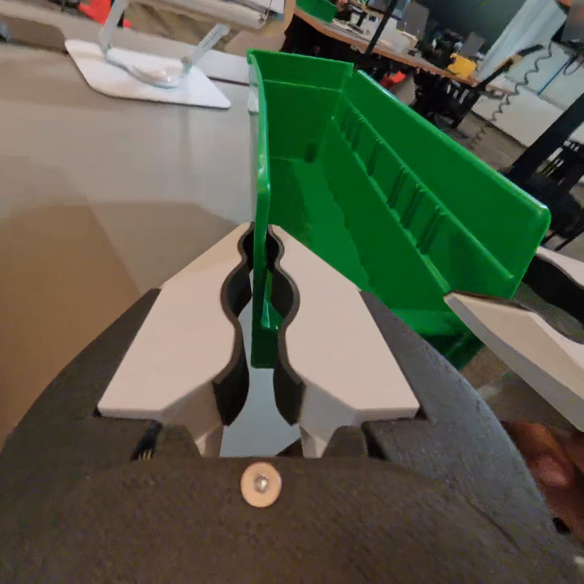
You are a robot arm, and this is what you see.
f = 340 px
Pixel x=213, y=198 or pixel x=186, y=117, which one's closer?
pixel x=213, y=198
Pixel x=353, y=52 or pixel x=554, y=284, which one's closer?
pixel x=554, y=284
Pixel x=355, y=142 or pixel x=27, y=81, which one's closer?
pixel x=355, y=142
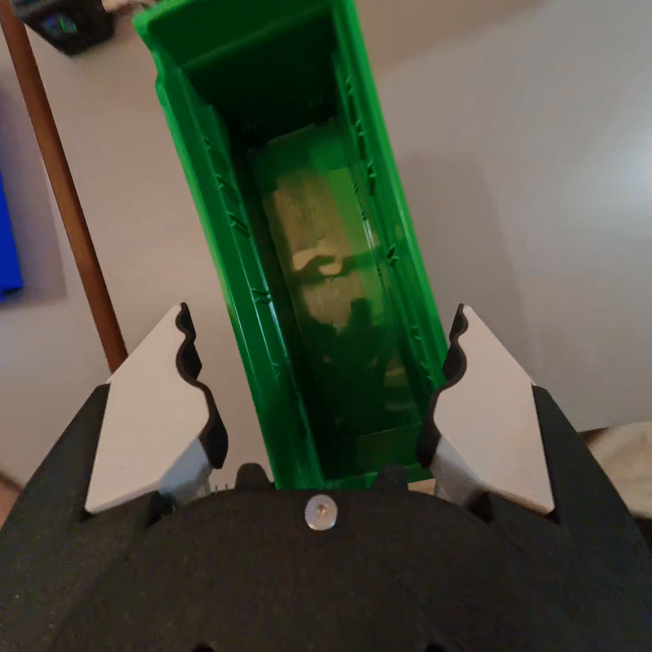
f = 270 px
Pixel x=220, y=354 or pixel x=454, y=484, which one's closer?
pixel x=454, y=484
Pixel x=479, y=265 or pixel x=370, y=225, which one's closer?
pixel x=370, y=225
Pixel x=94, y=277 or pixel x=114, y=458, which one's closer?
pixel x=114, y=458
